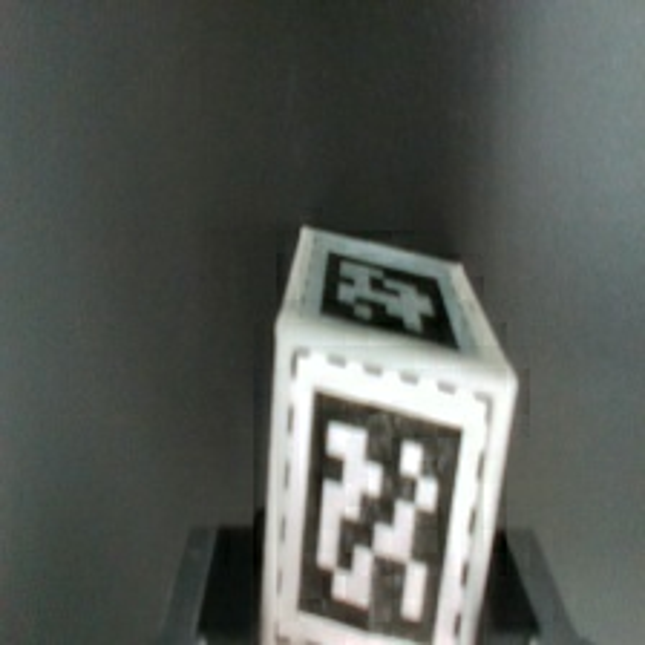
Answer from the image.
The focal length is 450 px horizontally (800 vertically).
Operator: How far off is the surface at (128, 113) from the surface at (73, 266)?
a) 0.047 m
b) 0.027 m
c) 0.082 m
d) 0.145 m
Robot: b
Operator: Estimate how far from the lens the surface at (73, 266) is.
a) 0.076 m
b) 0.246 m
c) 0.113 m
d) 0.167 m
Robot: c
Operator: Is the surface at (128, 113) less than 0.2 m away from where the picture was taken?
a) No
b) Yes
Robot: b
